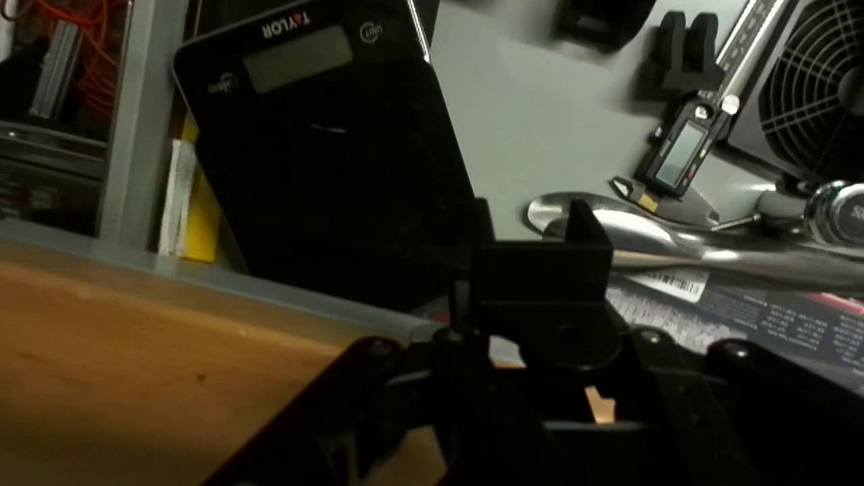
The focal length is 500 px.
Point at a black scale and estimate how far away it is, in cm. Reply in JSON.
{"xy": [324, 169], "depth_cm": 30.4}
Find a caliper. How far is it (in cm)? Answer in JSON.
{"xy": [682, 152], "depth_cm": 30.9}
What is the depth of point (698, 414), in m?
0.090
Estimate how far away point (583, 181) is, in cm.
32.8
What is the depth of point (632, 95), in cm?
31.9
